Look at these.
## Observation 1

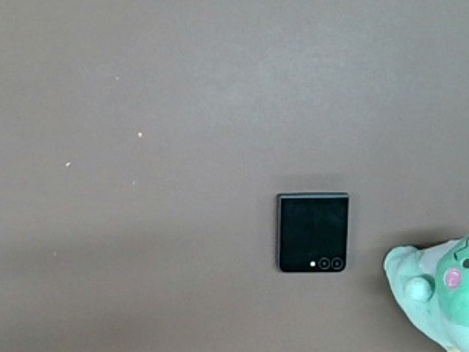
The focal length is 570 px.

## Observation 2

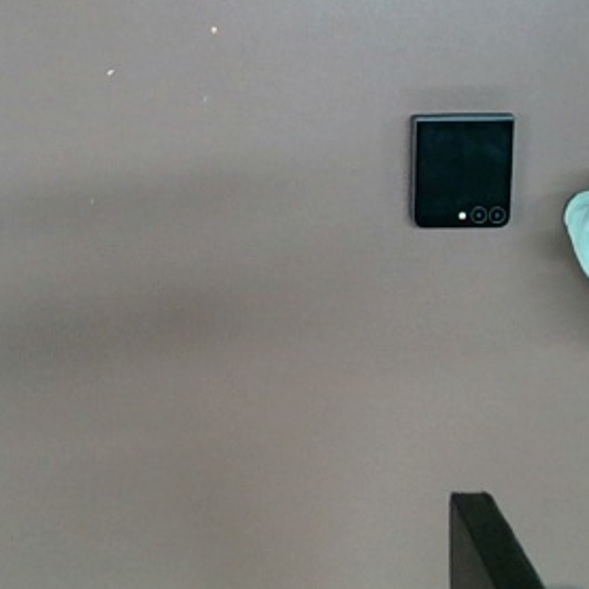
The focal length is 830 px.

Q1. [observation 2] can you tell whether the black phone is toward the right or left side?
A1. Right.

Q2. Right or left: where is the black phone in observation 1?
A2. Right.

